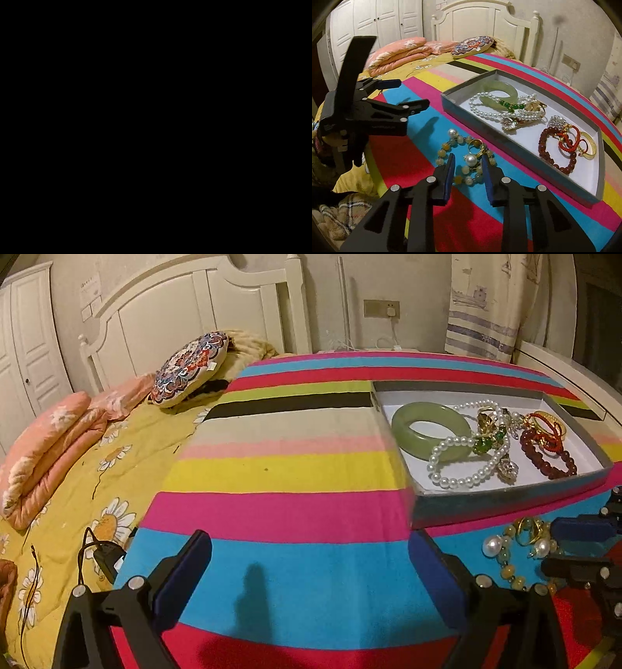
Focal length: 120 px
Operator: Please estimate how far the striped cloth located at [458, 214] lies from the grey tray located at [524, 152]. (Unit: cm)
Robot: 9.7 cm
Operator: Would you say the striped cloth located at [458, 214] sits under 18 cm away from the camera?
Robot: yes
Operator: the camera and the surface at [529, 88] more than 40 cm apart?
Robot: no
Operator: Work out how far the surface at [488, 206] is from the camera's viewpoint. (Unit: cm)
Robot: 10.4 cm
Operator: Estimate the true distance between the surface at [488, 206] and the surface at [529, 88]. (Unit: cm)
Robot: 24.1 cm
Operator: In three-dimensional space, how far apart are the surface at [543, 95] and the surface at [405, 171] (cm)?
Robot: 28.4 cm
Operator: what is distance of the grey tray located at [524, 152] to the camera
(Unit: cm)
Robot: 12.0 cm
